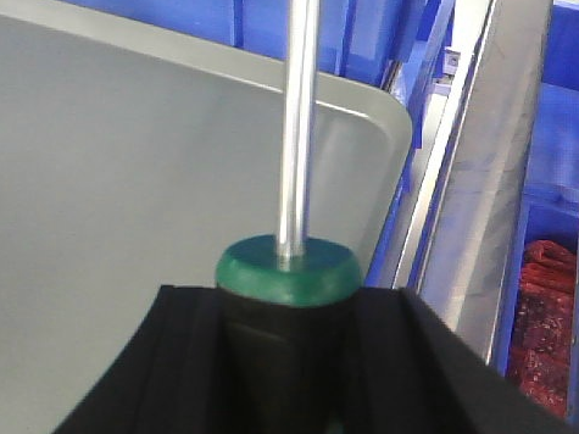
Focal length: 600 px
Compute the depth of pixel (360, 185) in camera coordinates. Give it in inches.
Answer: 12.4 inches.
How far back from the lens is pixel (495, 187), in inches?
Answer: That's 11.6 inches.
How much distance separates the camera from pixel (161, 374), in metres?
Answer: The camera is 0.088 metres from pixel (161, 374).
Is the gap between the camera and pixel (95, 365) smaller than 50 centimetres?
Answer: yes
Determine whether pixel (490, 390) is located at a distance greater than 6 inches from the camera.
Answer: no
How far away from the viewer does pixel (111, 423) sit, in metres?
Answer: Maybe 0.077 metres.
